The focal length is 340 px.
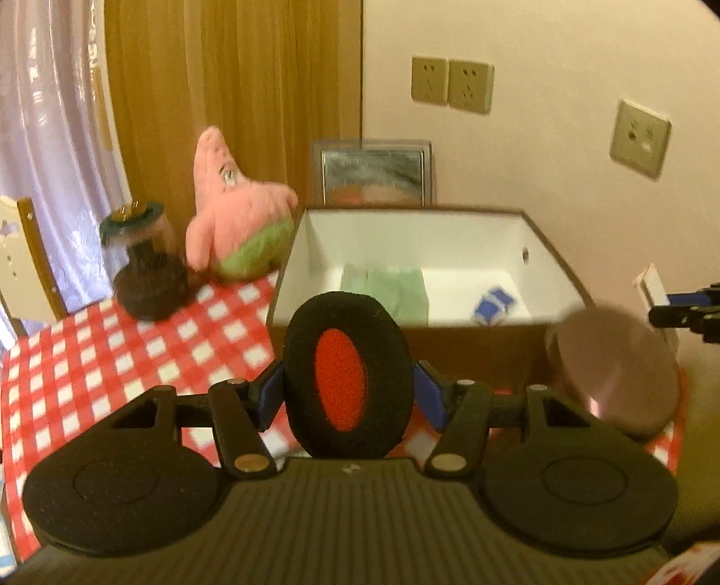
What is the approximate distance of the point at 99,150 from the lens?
3.055 feet

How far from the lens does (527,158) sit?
0.46m

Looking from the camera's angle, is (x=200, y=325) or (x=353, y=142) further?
(x=353, y=142)

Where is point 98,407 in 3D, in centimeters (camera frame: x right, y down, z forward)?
(-32.1, 15.6, 31.8)

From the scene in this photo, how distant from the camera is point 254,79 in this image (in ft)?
1.61

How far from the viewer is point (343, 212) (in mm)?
480

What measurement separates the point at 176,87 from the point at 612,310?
1.986 ft

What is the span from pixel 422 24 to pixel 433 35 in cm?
3.4

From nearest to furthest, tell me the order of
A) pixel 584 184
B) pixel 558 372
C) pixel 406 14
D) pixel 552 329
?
pixel 558 372
pixel 552 329
pixel 584 184
pixel 406 14

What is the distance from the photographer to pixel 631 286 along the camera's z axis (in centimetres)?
38.8

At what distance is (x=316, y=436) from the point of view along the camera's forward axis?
138 millimetres

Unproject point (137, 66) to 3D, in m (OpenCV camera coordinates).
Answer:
(-0.320, -0.330, 0.348)

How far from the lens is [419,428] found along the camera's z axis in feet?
1.06

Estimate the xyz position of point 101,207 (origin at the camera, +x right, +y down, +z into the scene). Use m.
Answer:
(-1.000, -0.311, 1.050)

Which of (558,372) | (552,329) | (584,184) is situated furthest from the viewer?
(584,184)

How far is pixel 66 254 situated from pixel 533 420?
1.54m

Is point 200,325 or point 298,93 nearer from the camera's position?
point 200,325

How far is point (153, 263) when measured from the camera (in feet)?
1.39

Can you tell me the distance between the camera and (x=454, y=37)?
1.460 ft

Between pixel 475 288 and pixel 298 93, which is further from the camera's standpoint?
pixel 298 93

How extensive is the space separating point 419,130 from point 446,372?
483 mm

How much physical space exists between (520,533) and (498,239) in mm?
516

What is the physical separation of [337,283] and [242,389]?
0.41 m
